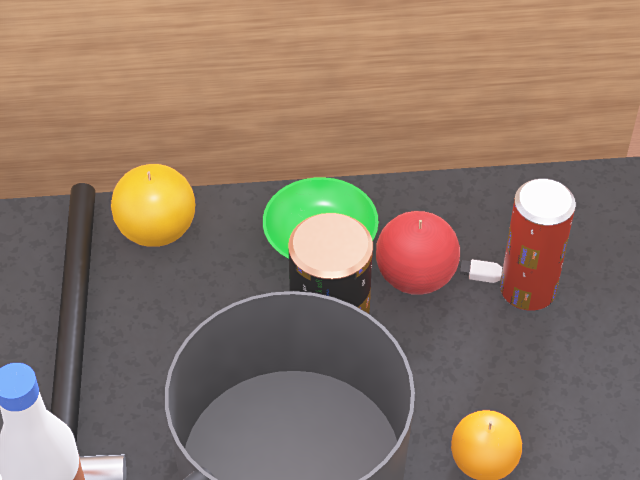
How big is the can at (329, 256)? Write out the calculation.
Actual size ~ 7.6 cm
Edges: (328, 295), (332, 213)
Apparent size = sqrt((332 - 328)**2 + (295 - 213)**2) = 82 px
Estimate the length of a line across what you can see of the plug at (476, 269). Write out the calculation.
Actual size ~ 3.9 cm
Edges: (460, 268), (501, 273)
Apparent size = sqrt((501 - 460)**2 + (273 - 268)**2) = 41 px
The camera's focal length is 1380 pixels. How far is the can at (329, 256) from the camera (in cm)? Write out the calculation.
Distance from the camera = focal length * actual size / apparent size = 1380 * 7.6 / 82 = 127.9 cm
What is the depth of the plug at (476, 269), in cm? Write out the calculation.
Distance from the camera = focal length * actual size / apparent size = 1380 * 3.9 / 41 = 131.3 cm
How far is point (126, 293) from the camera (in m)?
1.306
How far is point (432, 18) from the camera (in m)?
1.646
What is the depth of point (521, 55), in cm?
170.6
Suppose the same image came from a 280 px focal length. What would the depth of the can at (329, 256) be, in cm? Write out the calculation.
Distance from the camera = focal length * actual size / apparent size = 280 * 7.6 / 82 = 26.0 cm
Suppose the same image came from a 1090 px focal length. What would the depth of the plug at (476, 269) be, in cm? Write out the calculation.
Distance from the camera = focal length * actual size / apparent size = 1090 * 3.9 / 41 = 103.7 cm
